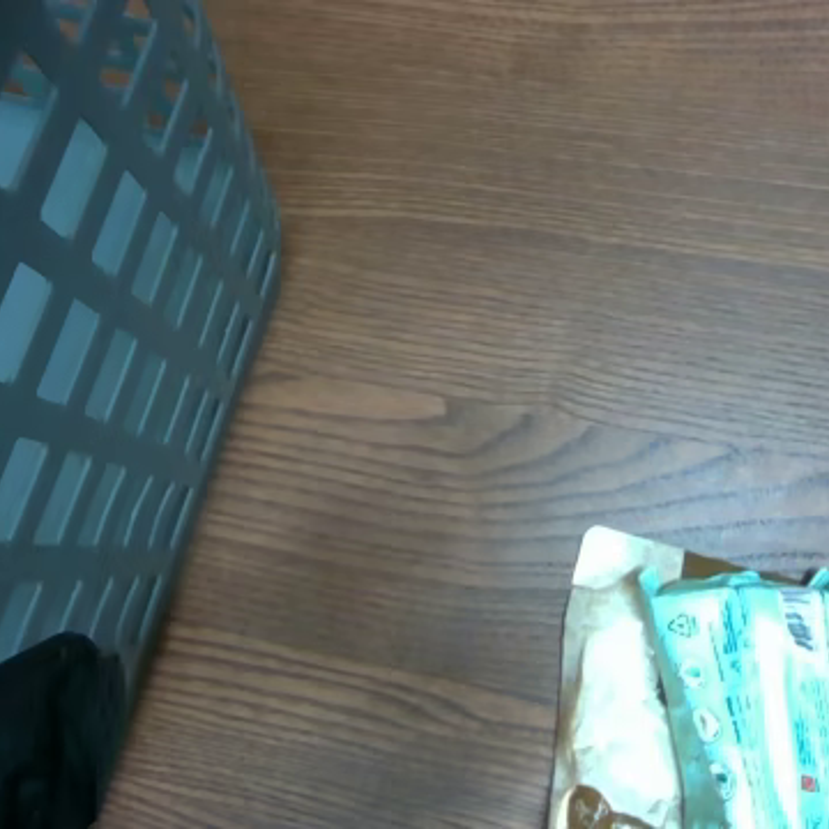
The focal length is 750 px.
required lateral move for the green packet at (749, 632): right
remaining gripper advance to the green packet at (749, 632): 14.9 cm
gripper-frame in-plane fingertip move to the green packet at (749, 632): right 10.8 cm and down 12.7 cm
